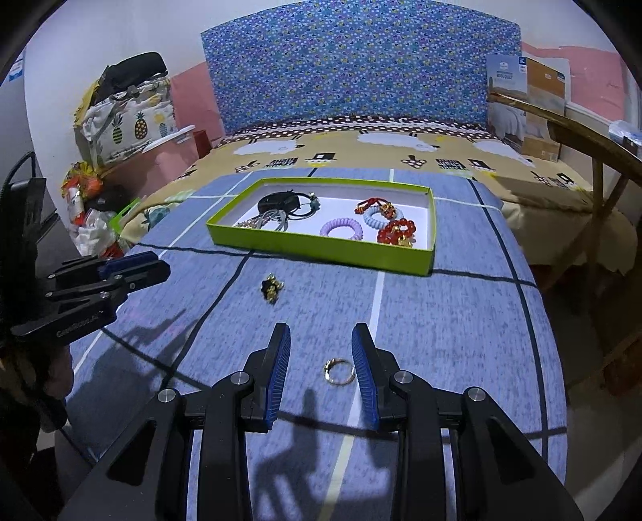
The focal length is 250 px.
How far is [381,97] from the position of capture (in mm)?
1120

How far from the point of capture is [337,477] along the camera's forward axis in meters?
0.113

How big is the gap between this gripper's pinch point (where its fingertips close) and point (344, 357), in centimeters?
6.4

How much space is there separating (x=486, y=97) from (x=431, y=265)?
1473mm

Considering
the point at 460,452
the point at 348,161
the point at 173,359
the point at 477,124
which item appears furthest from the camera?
the point at 477,124

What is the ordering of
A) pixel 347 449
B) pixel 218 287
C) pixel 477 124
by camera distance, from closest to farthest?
pixel 347 449, pixel 218 287, pixel 477 124

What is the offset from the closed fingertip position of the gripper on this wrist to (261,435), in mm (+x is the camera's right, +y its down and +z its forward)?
(-41, 78, 8)

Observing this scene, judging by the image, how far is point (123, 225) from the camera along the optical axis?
0.759 m

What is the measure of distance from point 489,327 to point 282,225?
267mm

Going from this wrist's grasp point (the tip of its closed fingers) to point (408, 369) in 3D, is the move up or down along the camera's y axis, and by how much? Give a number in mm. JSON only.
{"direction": "down", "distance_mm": 39}

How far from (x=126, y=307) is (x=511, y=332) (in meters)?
0.427

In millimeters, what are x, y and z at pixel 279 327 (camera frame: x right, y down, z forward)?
(-19, 28, 115)

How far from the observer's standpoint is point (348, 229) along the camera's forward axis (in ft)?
0.999

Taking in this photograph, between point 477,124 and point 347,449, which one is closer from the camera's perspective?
point 347,449

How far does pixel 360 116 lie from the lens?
1218 millimetres

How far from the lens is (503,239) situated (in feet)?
0.844

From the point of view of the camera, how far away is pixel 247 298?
0.238 metres

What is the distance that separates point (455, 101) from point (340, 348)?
60.10 inches

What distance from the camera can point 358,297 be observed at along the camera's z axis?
225mm

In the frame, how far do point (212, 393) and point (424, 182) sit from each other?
43.5 cm

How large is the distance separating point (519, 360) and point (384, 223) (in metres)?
0.216

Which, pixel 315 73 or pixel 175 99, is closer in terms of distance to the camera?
pixel 315 73

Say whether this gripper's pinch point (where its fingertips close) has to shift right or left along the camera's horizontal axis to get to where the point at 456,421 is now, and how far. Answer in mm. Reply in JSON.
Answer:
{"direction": "right", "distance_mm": 44}

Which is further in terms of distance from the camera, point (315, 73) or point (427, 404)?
point (315, 73)

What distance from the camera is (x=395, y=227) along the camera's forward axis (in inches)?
10.06

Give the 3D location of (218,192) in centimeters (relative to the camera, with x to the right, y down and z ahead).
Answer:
(-20.9, -15.8, 46.8)

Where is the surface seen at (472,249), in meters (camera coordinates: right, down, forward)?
(0.181, -0.023, 0.251)
